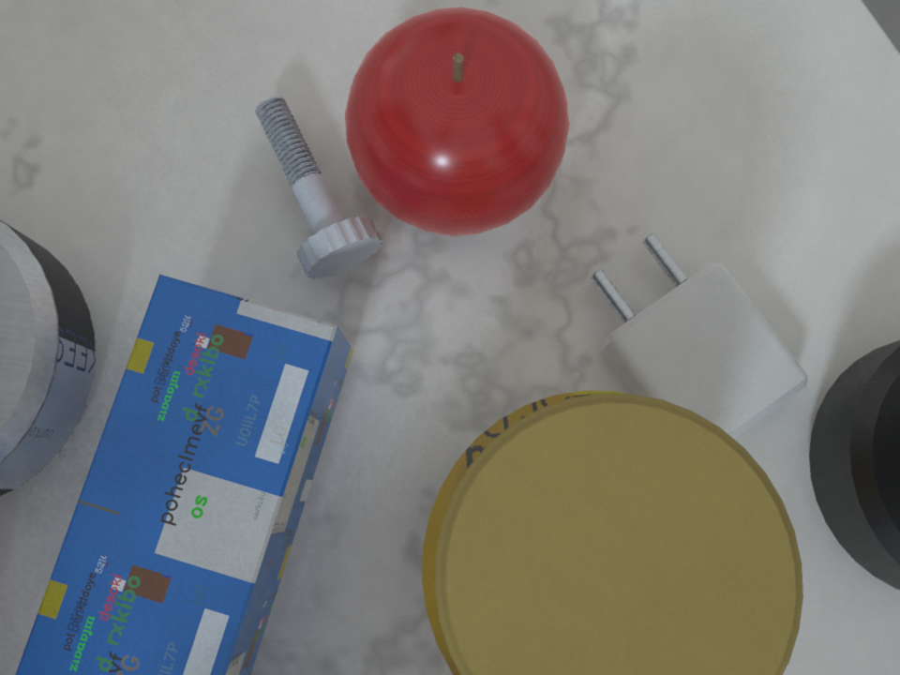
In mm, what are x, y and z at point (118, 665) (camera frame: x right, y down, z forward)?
(-79, 78, 216)

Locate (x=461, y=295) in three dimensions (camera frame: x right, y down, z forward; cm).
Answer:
(0.4, -1.3, 27.3)

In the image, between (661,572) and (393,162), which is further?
(393,162)

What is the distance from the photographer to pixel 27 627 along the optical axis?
0.840 feet

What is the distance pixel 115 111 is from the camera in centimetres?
28.3

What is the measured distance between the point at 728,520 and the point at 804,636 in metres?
0.130

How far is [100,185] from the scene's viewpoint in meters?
0.279

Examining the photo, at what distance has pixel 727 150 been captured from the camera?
281 millimetres

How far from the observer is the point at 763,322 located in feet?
0.839

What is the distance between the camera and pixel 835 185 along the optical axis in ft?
0.915

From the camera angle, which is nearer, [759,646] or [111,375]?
[759,646]

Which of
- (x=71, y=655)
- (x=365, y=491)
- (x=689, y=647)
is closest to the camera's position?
(x=689, y=647)

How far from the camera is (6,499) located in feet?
0.861

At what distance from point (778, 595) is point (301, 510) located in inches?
5.76

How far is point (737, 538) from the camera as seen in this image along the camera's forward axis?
0.149 meters

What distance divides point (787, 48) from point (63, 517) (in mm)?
261

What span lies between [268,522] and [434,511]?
68 mm
